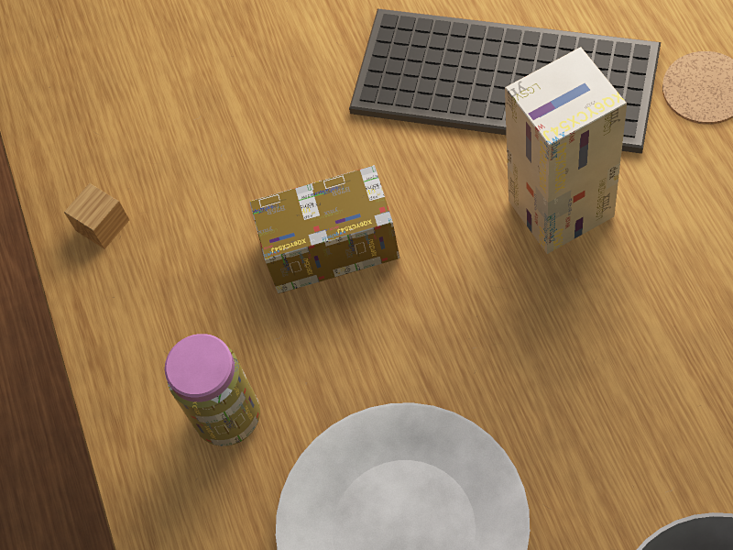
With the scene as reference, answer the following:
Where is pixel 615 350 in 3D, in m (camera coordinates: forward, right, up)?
(1.216, 0.230, -0.070)

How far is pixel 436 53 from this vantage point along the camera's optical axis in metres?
1.369

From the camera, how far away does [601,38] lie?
53.47 inches

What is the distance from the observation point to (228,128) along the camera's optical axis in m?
1.377

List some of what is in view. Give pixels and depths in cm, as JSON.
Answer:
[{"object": "block", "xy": [96, 215], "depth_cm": 129.9}, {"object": "coaster", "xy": [700, 87], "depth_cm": 132.9}]

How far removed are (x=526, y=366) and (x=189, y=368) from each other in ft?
1.036

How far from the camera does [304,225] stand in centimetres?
122.9

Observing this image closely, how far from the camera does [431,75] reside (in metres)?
1.357

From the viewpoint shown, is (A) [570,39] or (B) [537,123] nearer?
(B) [537,123]

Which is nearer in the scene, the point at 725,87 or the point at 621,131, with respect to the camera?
the point at 621,131

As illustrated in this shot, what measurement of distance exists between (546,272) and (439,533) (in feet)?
0.904

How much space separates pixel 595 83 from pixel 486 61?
0.257 meters

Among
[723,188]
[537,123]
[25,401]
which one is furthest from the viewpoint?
[25,401]

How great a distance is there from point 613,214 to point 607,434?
223mm

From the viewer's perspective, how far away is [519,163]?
1201 millimetres

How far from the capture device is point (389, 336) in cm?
124.8

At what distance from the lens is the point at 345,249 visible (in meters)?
1.241

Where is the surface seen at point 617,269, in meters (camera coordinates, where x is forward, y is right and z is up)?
(1.253, 0.239, 0.006)
